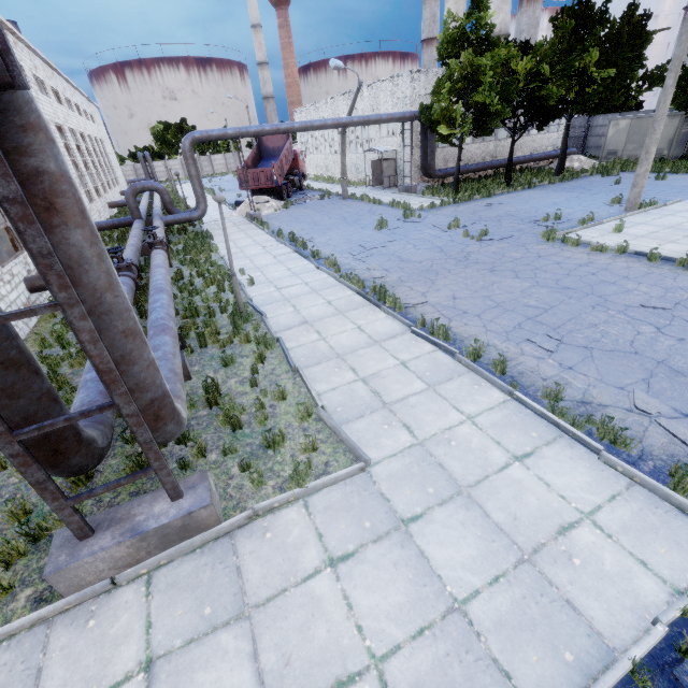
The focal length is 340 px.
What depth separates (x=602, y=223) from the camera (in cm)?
1484

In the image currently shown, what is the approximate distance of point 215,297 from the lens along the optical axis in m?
11.2

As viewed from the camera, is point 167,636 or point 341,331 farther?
point 341,331

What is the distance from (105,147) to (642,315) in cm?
5645

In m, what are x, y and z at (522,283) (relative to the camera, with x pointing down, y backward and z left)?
(-1.83, -10.36, -5.39)

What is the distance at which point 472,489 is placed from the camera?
185 inches

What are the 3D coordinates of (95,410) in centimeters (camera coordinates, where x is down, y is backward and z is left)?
(65, -340, 246)

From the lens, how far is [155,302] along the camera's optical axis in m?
8.34

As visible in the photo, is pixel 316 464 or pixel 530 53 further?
pixel 530 53

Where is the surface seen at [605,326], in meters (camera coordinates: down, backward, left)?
(-0.41, -7.89, -6.00)

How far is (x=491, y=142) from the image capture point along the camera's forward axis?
30.3 meters

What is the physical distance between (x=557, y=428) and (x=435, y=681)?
3.88 metres

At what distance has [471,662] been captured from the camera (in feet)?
10.5

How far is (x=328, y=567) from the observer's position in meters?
4.03

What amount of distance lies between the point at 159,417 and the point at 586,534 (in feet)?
17.2

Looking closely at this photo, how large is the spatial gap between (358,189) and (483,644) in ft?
109

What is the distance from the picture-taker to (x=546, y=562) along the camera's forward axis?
3.85 metres

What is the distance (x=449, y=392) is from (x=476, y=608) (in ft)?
11.4

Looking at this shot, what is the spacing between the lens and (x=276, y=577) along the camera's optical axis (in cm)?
398

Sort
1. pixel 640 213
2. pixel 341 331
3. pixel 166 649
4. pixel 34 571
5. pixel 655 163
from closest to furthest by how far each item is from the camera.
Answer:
pixel 166 649 → pixel 34 571 → pixel 341 331 → pixel 640 213 → pixel 655 163

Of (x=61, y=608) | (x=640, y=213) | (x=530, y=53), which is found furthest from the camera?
(x=530, y=53)

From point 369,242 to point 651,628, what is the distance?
14.6 m
